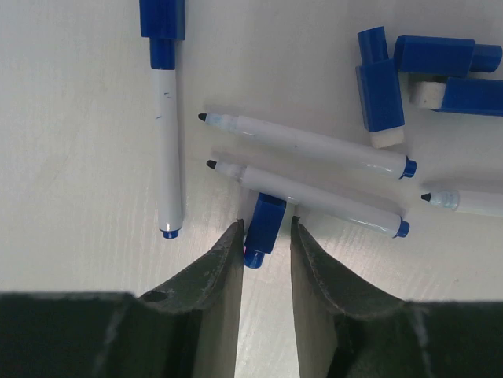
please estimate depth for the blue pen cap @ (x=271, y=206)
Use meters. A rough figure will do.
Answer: About 0.14 meters.
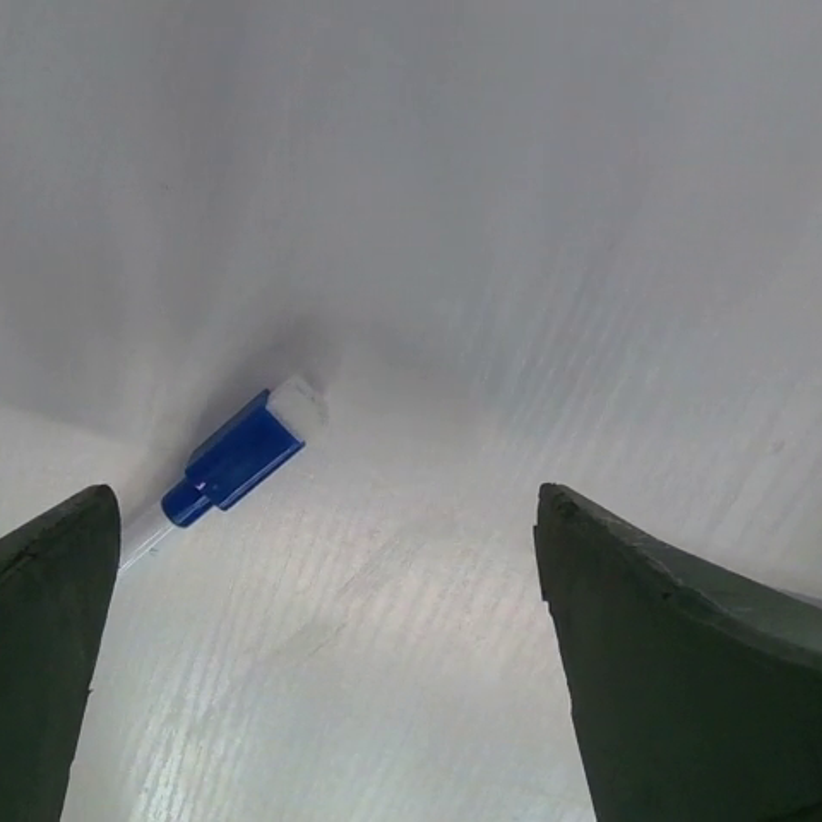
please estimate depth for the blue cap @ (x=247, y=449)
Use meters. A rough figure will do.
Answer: About 0.16 meters.
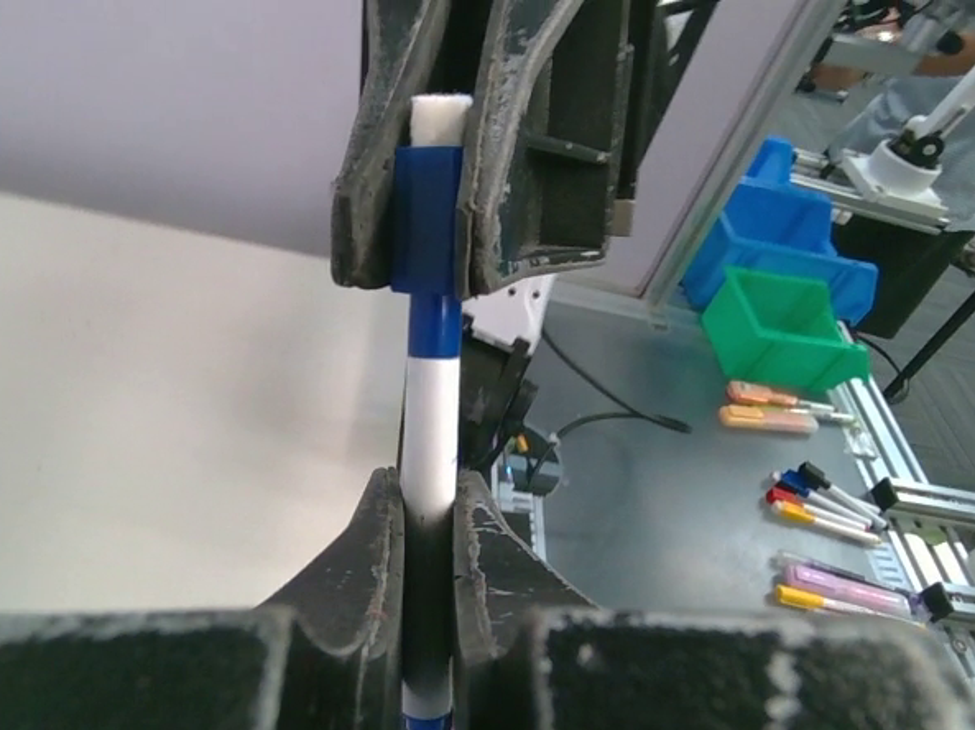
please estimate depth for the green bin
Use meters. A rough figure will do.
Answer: About 0.77 meters.
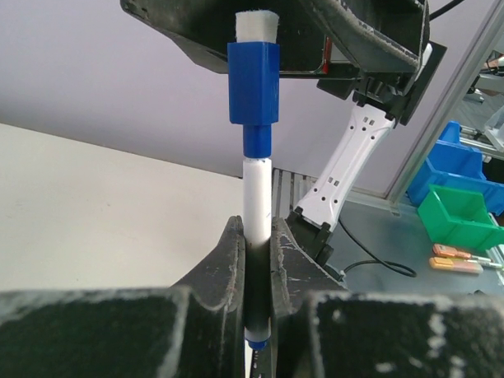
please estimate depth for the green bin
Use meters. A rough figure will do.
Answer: About 0.77 meters.
